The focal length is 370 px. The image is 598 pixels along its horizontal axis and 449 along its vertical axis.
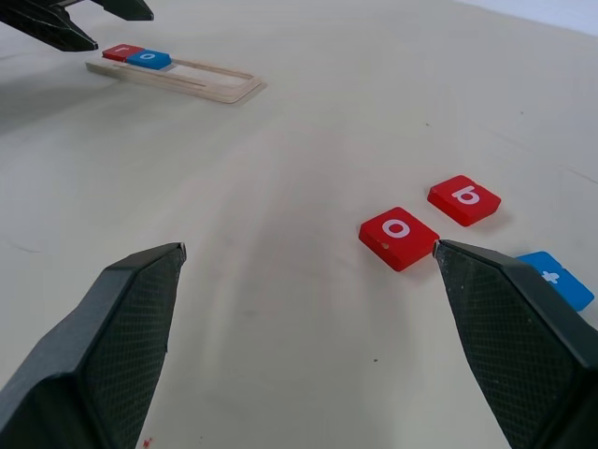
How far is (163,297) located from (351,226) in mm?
151

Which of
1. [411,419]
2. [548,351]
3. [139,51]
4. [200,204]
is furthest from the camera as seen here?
[139,51]

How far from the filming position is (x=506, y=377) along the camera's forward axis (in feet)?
0.232

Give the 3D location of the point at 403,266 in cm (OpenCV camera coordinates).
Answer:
(5.8, 2.2, 19.4)

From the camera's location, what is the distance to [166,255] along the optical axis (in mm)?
90

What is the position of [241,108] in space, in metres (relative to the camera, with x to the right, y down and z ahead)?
(-0.046, -0.102, 0.326)

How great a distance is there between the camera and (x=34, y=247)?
200 millimetres

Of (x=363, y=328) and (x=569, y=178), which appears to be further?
(x=569, y=178)

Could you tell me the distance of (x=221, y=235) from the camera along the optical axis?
213mm

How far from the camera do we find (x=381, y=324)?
0.171 m

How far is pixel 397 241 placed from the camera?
19.9 centimetres

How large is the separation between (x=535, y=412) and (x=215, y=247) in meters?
0.168

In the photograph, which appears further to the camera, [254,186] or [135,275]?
[254,186]

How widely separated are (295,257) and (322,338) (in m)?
0.050

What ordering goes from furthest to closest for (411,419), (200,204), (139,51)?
(139,51) → (200,204) → (411,419)

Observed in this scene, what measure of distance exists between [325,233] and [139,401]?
15.5 cm

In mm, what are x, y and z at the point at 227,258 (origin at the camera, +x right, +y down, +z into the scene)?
(-36, 19, 200)

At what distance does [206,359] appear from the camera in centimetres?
15.8

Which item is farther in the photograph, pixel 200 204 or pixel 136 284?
pixel 200 204

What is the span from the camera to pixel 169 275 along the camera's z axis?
91mm

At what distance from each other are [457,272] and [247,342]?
0.337 feet

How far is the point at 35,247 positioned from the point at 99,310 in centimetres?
17.5

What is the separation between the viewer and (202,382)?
0.149 meters
